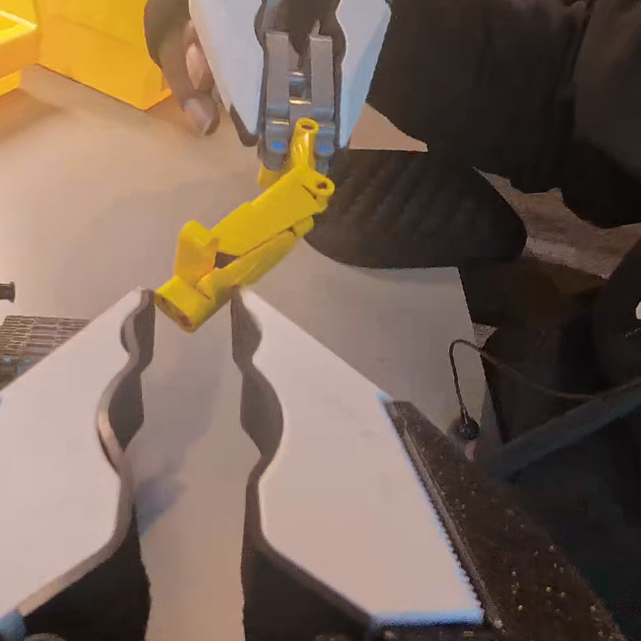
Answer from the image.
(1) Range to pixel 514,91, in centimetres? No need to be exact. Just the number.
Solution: 42
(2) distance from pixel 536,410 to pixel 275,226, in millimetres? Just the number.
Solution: 196
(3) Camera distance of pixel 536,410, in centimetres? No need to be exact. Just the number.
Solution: 30
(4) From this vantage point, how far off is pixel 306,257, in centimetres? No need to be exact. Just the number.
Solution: 39
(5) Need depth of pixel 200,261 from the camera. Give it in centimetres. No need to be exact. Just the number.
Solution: 14
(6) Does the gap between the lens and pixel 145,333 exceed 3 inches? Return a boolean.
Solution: True
